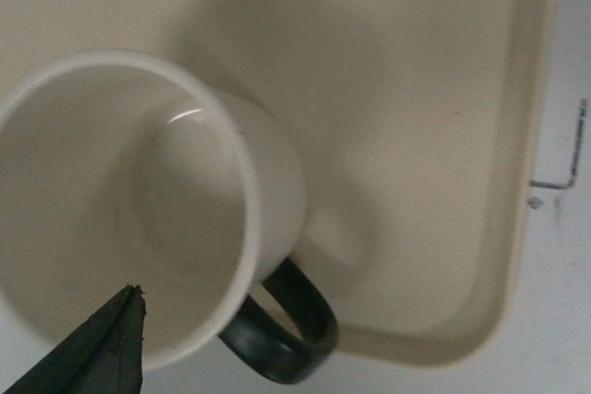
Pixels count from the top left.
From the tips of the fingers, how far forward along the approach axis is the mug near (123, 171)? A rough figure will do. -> Approximately 14 cm
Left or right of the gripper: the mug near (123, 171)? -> Left
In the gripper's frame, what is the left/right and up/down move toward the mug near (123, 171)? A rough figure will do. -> Left 9 cm and down 6 cm
